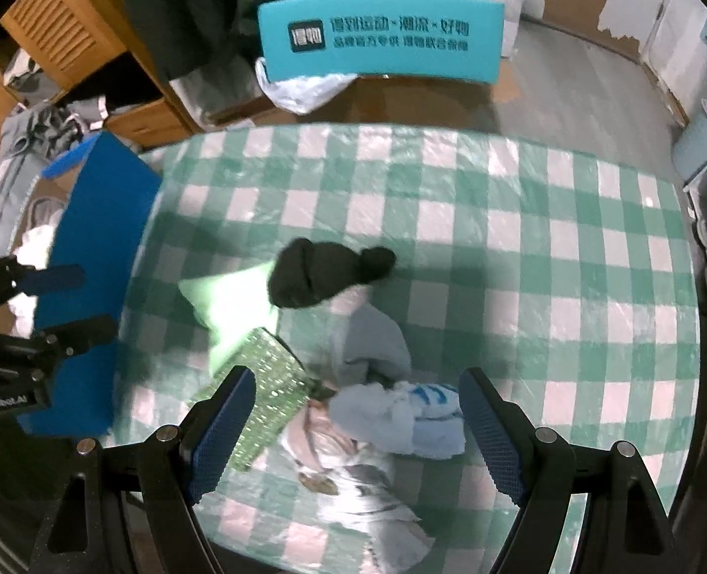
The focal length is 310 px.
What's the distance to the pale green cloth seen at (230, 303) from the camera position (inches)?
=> Roughly 9.6 inches.
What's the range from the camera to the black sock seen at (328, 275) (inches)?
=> Roughly 8.5 inches.
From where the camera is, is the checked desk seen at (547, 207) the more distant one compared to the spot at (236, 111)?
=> No.
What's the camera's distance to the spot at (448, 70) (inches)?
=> Roughly 13.5 inches.
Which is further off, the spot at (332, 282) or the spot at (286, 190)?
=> The spot at (286, 190).
